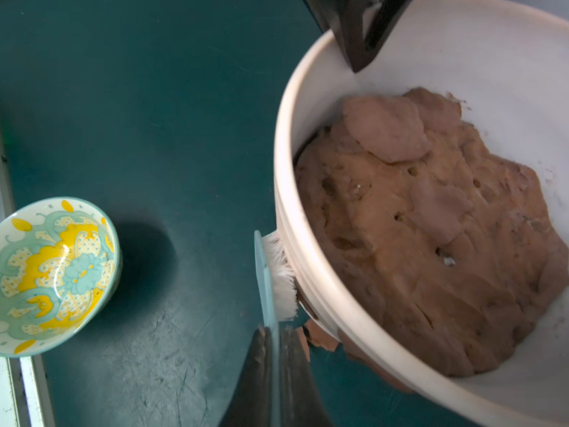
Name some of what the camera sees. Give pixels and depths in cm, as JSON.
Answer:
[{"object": "scrubbing brush", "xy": [264, 274], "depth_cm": 11.3}, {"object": "cracked brown soil mass", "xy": [421, 221], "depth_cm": 16.5}]

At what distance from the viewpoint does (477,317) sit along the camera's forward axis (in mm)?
152

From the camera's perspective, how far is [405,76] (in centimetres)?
18.0

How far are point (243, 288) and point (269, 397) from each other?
0.19 meters

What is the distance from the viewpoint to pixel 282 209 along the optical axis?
10.9 cm

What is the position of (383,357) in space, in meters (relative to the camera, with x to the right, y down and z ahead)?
(0.035, 0.047, 0.088)

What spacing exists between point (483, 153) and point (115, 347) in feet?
1.16

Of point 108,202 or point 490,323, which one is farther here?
point 108,202

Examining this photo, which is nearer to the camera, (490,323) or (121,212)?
(490,323)

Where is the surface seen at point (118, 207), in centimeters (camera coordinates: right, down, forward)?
(-19.5, -0.7, 26.6)

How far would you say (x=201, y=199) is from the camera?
0.918 feet

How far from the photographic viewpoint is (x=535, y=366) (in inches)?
5.45

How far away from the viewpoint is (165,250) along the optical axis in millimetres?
255

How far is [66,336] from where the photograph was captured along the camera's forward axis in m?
0.17

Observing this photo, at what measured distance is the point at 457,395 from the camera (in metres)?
0.09

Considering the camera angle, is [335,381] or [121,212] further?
[121,212]

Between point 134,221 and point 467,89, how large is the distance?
1.078 feet

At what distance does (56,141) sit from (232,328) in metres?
0.32
